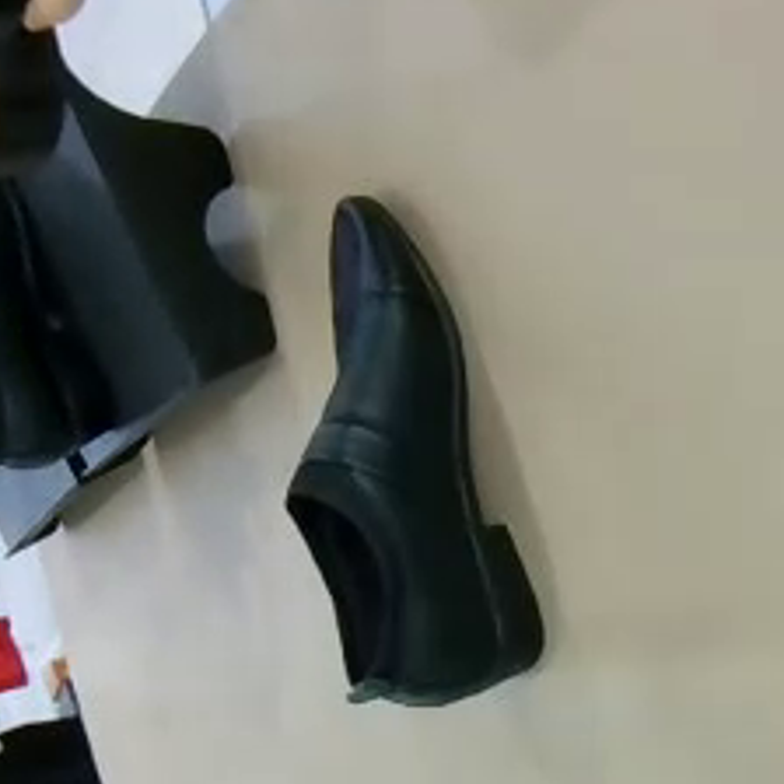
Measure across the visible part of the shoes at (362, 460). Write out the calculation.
True span ~ 9.6 cm
Endpoints: (290, 481), (469, 431)
Span in the image = sqrt((469 - 290)**2 + (481 - 431)**2) = 186 px
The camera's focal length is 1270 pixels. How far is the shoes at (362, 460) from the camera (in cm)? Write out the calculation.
Depth = focal length * true span / span in the image = 1270 * 9.6 / 186 = 65.5 cm
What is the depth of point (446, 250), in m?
0.652
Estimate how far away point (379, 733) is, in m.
0.778
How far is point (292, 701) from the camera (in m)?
0.855
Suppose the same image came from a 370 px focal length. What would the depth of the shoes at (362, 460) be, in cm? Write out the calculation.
Depth = focal length * true span / span in the image = 370 * 9.6 / 186 = 19.1 cm
